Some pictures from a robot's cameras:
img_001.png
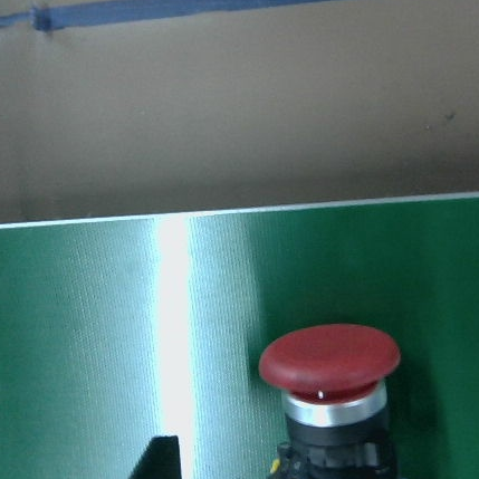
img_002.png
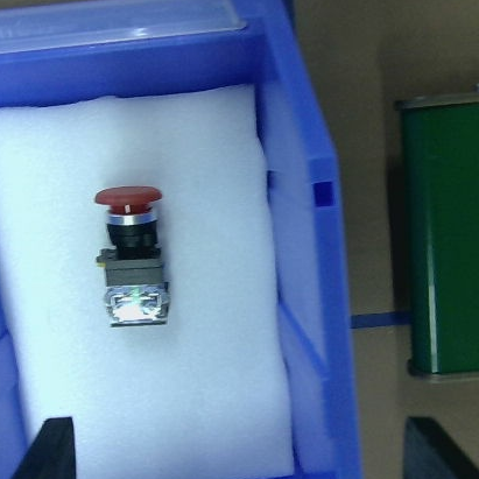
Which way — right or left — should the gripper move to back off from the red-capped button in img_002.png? right
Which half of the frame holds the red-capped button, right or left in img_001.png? right
